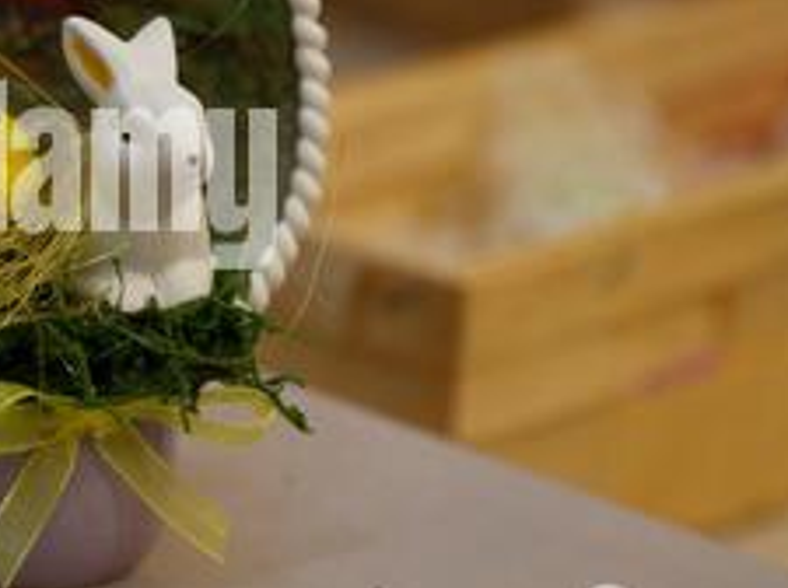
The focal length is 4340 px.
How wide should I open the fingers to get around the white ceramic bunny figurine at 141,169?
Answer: 19 mm
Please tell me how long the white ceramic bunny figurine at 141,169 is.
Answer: 41 mm
